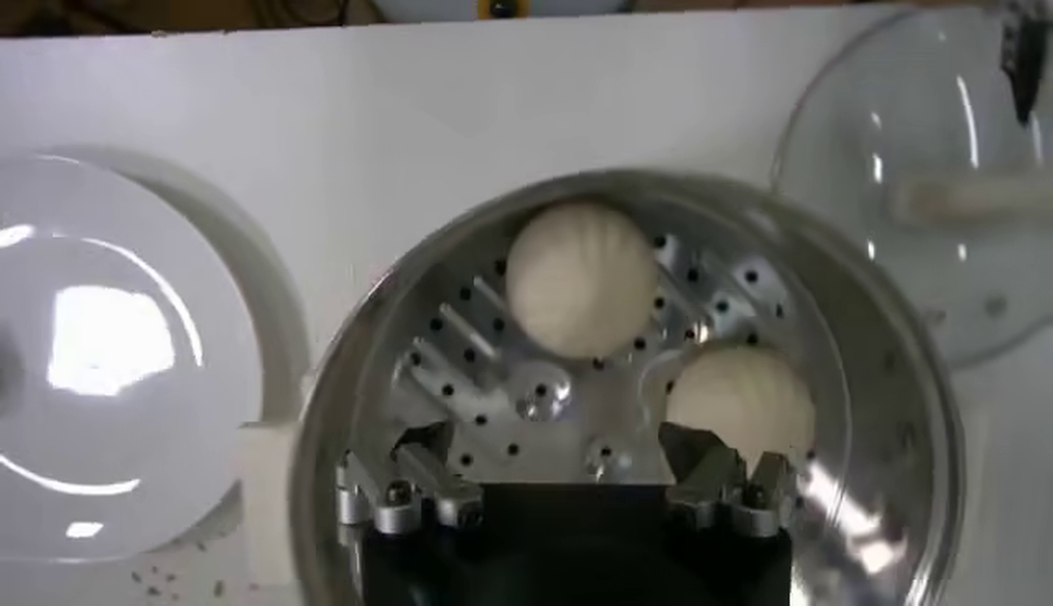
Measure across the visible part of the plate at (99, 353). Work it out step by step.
Actual size ~ 29.7 cm
Opposite edges: (131, 181), (131, 555)
Size in pixels = 555 - 181 = 374 px
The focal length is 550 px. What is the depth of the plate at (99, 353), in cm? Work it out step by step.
Distance = focal length * actual size / size in pixels = 550 * 29.7 / 374 = 43.7 cm
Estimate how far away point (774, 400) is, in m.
0.27
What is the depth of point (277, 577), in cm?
26.2
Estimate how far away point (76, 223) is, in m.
0.41
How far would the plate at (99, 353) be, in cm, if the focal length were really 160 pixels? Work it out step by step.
Distance = focal length * actual size / size in pixels = 160 * 29.7 / 374 = 12.7 cm
